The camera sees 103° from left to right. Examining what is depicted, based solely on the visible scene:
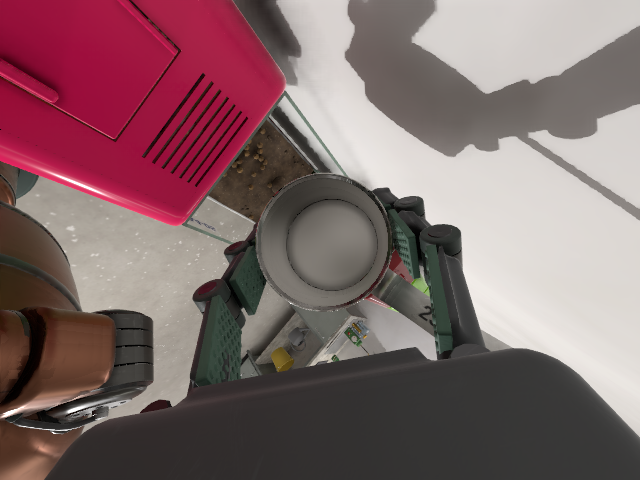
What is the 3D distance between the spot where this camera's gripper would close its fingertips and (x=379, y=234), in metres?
0.039

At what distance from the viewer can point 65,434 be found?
30.5cm

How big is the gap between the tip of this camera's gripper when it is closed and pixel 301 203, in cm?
3.1

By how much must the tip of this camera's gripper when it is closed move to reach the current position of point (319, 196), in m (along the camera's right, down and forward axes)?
(-0.003, -0.026, 0.017)

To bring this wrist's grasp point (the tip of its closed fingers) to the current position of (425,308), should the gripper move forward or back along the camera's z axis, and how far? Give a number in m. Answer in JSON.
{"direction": "back", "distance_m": 0.034}

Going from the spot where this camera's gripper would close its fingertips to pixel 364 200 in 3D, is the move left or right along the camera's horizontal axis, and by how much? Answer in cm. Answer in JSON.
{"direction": "right", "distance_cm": 2.6}

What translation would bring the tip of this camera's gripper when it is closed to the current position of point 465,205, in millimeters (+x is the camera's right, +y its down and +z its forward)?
(121, -23, 45)

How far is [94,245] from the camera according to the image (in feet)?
5.555

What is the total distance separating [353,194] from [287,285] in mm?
73

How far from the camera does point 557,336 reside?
0.374 m

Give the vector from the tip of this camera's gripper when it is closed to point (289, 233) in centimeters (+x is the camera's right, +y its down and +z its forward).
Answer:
(-2.7, 0.1, 3.0)

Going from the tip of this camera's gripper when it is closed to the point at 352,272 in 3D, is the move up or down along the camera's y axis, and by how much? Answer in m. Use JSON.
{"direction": "down", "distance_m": 0.031}

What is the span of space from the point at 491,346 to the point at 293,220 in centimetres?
14.7

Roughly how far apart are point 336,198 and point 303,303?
0.085 m

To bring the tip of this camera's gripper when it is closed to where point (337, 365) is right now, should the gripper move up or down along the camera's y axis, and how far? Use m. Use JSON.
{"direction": "down", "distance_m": 0.033}

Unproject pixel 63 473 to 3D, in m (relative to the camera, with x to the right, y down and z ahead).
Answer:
(-0.044, 0.040, 0.043)

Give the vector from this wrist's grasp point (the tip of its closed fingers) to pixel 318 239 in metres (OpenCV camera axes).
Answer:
(-0.004, 0.006, 0.027)

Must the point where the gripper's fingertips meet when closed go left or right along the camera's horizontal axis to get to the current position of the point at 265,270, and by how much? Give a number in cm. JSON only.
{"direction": "left", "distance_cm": 3.5}

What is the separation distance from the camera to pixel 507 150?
0.129 m

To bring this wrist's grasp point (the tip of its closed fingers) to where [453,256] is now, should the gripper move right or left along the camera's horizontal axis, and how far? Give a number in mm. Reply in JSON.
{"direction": "right", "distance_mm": 51}
